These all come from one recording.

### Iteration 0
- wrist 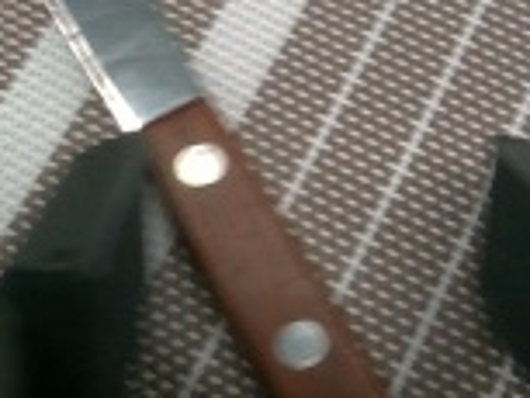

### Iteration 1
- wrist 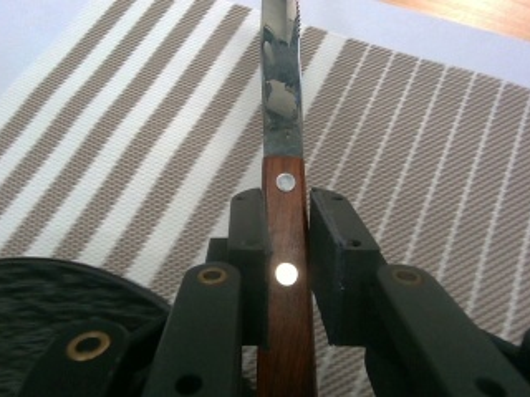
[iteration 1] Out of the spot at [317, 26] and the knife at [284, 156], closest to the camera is the knife at [284, 156].
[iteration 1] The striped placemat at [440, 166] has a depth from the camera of 16 cm.
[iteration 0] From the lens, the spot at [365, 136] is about 11 cm away.
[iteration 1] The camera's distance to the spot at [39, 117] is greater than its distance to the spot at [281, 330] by 10 cm.
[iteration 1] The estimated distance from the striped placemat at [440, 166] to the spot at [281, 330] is 11 cm.
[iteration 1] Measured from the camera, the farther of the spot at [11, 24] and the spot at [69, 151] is the spot at [11, 24].
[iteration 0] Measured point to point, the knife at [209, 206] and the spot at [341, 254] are 3 cm apart.
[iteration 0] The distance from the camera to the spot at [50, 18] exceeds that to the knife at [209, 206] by 3 cm.
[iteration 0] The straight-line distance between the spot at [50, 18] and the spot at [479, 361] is 8 cm.
